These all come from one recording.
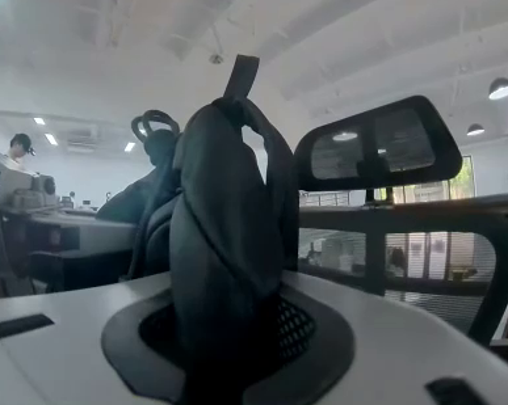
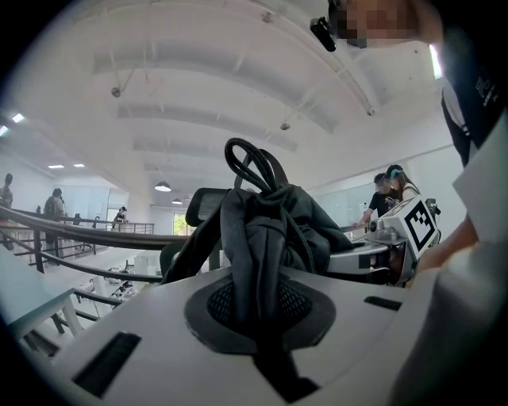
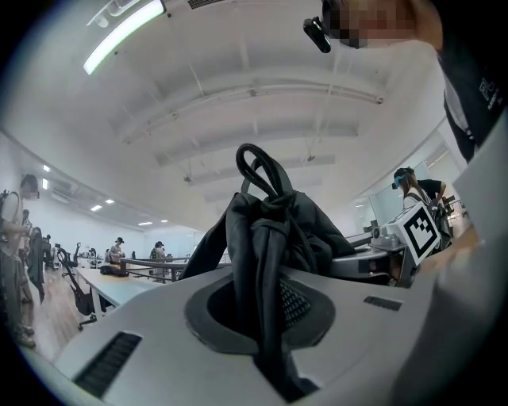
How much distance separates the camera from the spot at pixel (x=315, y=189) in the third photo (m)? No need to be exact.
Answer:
5.4 meters.
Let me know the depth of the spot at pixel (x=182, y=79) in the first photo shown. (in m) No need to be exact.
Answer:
3.2 meters.
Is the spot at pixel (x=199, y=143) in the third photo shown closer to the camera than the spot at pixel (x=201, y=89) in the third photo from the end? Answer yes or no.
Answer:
Yes.
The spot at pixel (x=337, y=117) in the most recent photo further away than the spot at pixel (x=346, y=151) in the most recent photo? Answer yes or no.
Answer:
No.
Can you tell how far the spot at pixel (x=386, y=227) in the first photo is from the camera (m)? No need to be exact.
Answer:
0.4 meters.
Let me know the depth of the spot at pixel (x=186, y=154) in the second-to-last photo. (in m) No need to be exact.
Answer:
3.6 meters.
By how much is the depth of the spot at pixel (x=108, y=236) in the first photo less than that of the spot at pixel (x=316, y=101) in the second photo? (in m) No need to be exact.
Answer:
1.9 meters.
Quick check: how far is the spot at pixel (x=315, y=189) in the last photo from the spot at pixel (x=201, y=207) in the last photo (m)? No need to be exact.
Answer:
5.4 meters.
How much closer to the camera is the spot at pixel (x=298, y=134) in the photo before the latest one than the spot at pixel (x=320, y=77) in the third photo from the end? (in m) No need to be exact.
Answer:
0.5 meters.
